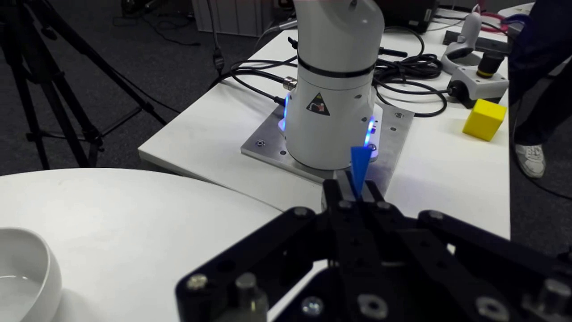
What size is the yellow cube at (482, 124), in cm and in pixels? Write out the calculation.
True size ≈ 6.9 cm
Opposite edges: (477, 138), (491, 102)
Size in the image = √((491 - 477)² + (138 - 102)²) = 39 px
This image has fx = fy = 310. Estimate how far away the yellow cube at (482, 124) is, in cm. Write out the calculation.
Depth = focal length × true size / size in the image = 310 × 6.9 / 39 = 54.8 cm
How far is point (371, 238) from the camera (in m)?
0.10
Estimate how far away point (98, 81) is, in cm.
209.5
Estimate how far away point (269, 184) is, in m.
0.49
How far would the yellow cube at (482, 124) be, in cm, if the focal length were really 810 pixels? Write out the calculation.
Depth = focal length × true size / size in the image = 810 × 6.9 / 39 = 143.3 cm
